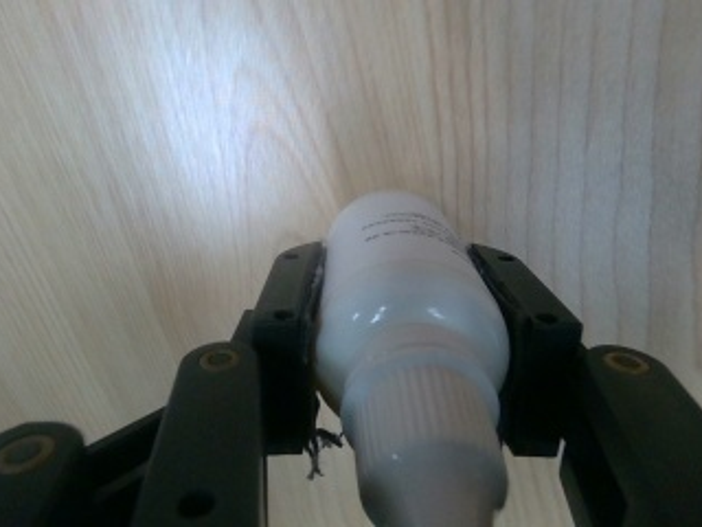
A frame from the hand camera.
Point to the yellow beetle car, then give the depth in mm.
not in view
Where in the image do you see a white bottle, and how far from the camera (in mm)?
(x=413, y=319), 75 mm
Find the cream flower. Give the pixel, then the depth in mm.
not in view
